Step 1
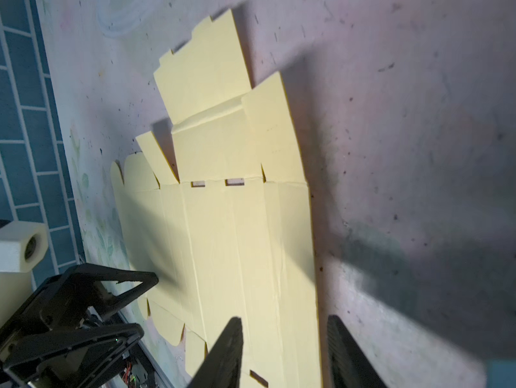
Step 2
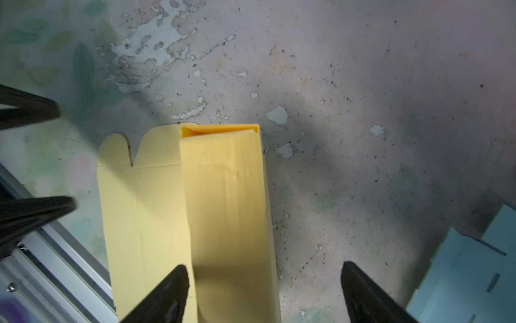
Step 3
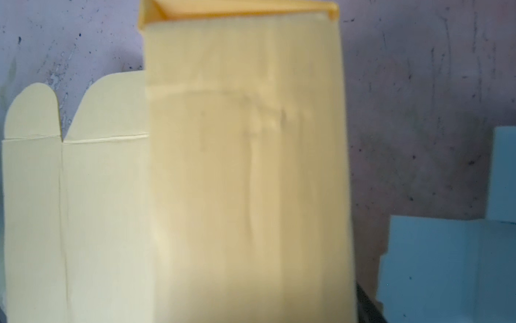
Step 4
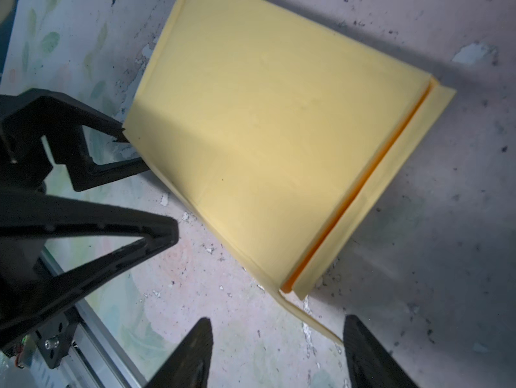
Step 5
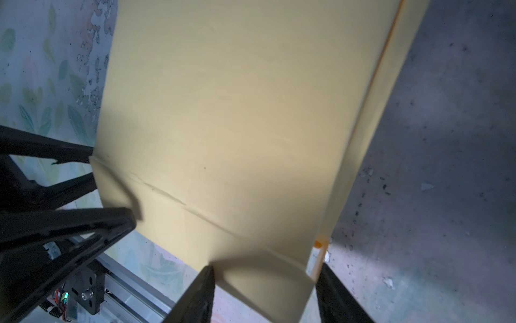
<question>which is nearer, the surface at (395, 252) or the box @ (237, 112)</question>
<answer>box @ (237, 112)</answer>
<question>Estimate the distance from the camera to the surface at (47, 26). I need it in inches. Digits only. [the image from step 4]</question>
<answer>12.4</answer>
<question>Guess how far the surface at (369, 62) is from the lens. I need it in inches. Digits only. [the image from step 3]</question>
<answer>5.0</answer>
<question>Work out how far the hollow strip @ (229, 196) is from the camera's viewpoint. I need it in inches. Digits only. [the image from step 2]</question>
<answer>3.5</answer>
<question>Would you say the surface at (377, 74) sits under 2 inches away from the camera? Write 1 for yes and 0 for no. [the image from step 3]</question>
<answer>0</answer>
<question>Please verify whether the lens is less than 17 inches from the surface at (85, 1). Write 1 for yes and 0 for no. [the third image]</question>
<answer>1</answer>
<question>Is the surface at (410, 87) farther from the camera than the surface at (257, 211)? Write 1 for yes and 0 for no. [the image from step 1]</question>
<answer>0</answer>
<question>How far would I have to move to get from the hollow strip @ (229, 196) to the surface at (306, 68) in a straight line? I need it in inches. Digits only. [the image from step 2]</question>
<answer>6.2</answer>
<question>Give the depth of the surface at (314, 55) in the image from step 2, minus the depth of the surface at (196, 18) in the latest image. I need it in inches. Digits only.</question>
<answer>4.1</answer>
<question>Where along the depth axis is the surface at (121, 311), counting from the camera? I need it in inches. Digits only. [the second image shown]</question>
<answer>8.1</answer>
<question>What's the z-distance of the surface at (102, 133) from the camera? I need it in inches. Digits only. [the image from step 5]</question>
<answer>4.3</answer>
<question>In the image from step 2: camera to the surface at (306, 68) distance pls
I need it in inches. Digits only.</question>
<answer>7.3</answer>
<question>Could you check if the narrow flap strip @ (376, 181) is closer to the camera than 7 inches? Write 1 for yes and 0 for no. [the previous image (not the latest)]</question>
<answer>1</answer>
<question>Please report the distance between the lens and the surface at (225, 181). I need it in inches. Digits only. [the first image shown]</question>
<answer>6.2</answer>
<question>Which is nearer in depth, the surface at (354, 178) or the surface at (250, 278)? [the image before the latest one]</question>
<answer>surface at (354, 178)</answer>
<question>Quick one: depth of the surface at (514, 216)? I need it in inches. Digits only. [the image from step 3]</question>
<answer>3.6</answer>
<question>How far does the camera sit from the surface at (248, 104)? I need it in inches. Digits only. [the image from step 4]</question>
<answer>4.6</answer>
